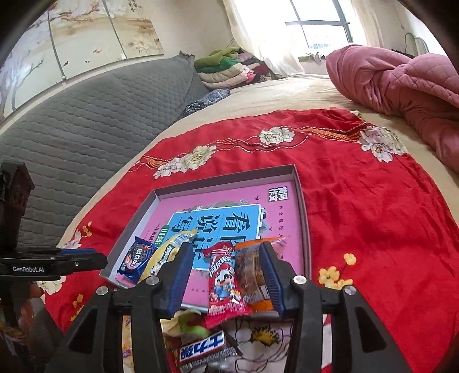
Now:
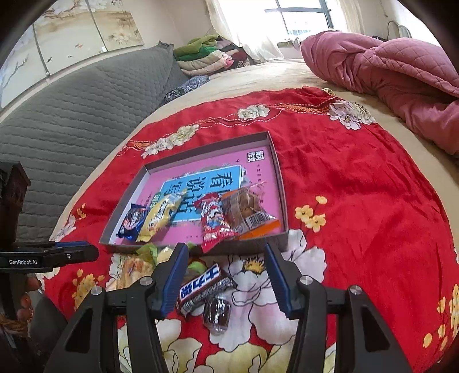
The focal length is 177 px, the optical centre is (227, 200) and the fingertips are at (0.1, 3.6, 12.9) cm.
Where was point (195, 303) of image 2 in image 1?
[195, 366]
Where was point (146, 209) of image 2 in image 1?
[150, 247]
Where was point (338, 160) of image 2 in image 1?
[372, 206]
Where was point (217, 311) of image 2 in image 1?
out of view
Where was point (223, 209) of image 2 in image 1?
[236, 265]
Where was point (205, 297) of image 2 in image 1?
[206, 363]
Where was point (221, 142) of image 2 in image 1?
[240, 174]
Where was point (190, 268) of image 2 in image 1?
[191, 333]
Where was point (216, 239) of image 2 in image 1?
[222, 314]
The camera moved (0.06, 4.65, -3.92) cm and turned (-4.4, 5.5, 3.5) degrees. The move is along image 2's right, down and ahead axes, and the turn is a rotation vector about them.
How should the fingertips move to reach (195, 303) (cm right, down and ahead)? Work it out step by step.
In image 1: (195, 366)
Lens distortion: too large to triangulate
Depth ~ 15.8 cm
Right of the camera ~ -3.3 cm
Down from the camera ~ 10.6 cm
From the fingertips = (right, down, depth) - fingertips = (-3.3, 10.6, 15.8) - (0.1, 3.6, 12.9) = (-3.4, 7.0, 2.9) cm
Between the fingers? no
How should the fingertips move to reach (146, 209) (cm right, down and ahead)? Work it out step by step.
In image 1: (150, 247)
Lens distortion: too large to triangulate
Depth ~ 27.6 cm
Right of the camera ~ -13.8 cm
Down from the camera ~ 1.4 cm
From the fingertips = (right, down, depth) - fingertips = (-13.8, 1.4, 27.6) - (0.1, 3.6, 12.9) = (-13.9, -2.2, 14.7) cm
Between the fingers? no
